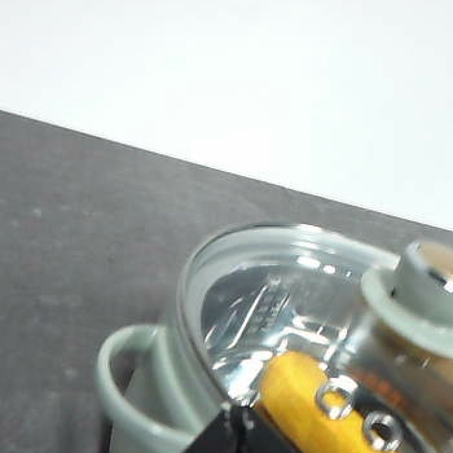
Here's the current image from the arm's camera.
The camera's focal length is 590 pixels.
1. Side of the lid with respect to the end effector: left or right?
right
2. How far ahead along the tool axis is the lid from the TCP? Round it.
24 centimetres
